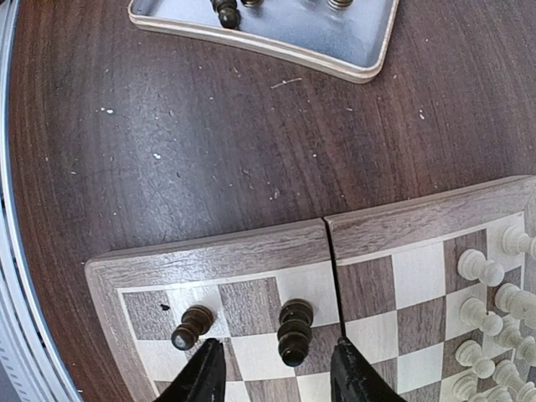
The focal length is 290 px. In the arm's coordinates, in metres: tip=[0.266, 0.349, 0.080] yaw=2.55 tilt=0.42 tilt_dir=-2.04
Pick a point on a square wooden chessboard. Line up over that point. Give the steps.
Square wooden chessboard: at (403, 291)
Going straight down, the gripper lands at: (278, 339)
Error right in the image: about 0.062 m
Error up in the image: about 0.007 m
Image right, in the arm's axes = (cos(yaw), sin(yaw)) = (cos(2.55), sin(2.55)) = (-0.830, 0.558)
Image up, in the arm's axes = (-sin(yaw), cos(yaw)) = (-0.558, -0.830)
Move = error right * image right + error up * image up = 0.062 * (-0.830, 0.558) + 0.007 * (-0.558, -0.830) = (-0.055, 0.029) m
New position = tip + move = (0.266, 0.349) + (-0.055, 0.029) = (0.211, 0.378) m
Length of the move = sqrt((-0.055)^2 + 0.029^2) = 0.062 m
Lined up to begin with (within 0.02 m)? 0.062 >= 0.02, so no
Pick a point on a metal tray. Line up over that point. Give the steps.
Metal tray: at (341, 42)
Going straight down, the gripper lands at: (278, 339)
Error right in the image: about 0.038 m
Error up in the image: about 0.147 m
Image right, in the arm's axes = (cos(yaw), sin(yaw)) = (cos(2.55), sin(2.55)) = (-0.830, 0.558)
Image up, in the arm's axes = (-sin(yaw), cos(yaw)) = (-0.558, -0.830)
Move = error right * image right + error up * image up = 0.038 * (-0.830, 0.558) + 0.147 * (-0.558, -0.830) = (-0.114, -0.101) m
New position = tip + move = (0.266, 0.349) + (-0.114, -0.101) = (0.152, 0.248) m
Length of the move = sqrt((-0.114)^2 + (-0.101)^2) = 0.152 m
Lined up to begin with (within 0.02 m)? 0.152 >= 0.02, so no
